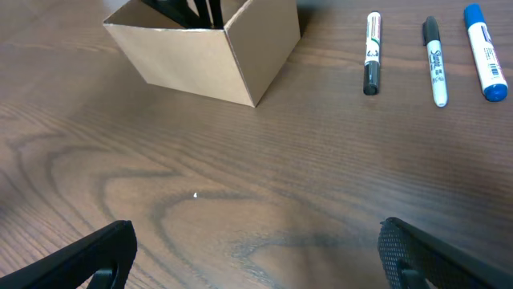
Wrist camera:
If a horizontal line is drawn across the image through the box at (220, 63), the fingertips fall below it.
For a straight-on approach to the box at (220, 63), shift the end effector 0.035 m to the left and 0.036 m up.
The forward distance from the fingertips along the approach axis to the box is 0.198 m.
